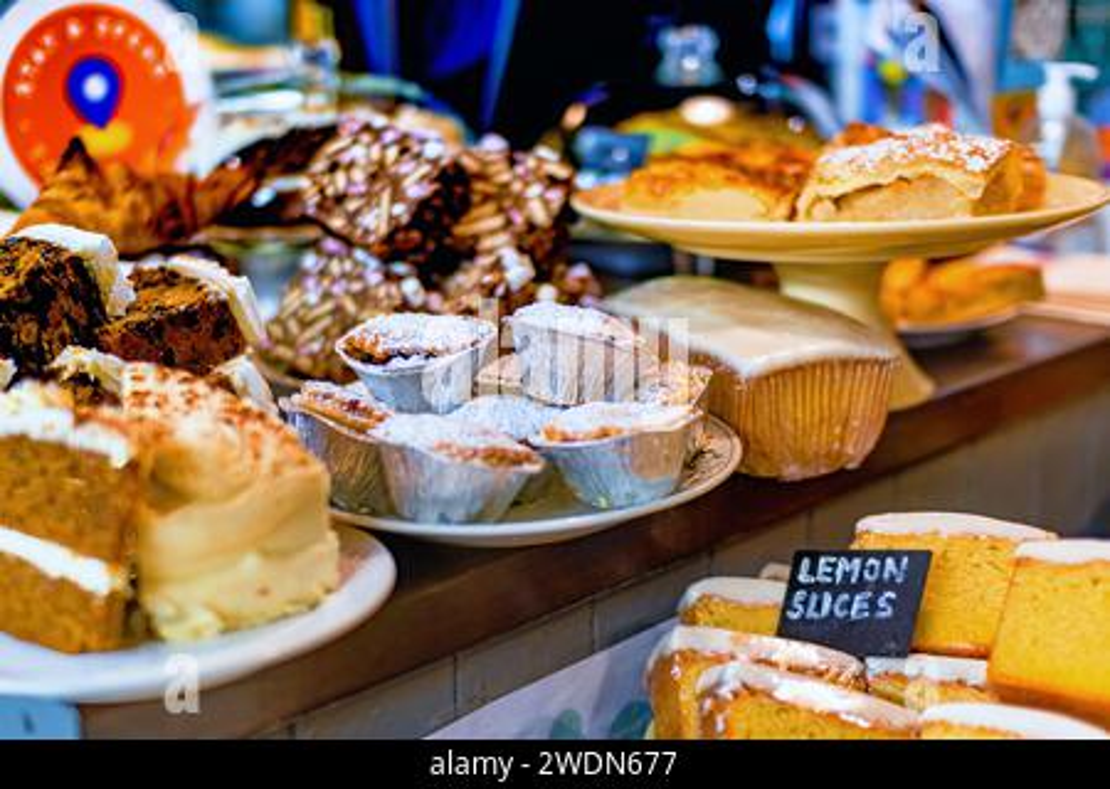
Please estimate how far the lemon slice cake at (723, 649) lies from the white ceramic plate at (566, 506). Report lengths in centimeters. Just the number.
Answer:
10.6
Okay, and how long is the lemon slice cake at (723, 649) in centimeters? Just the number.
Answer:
10.5
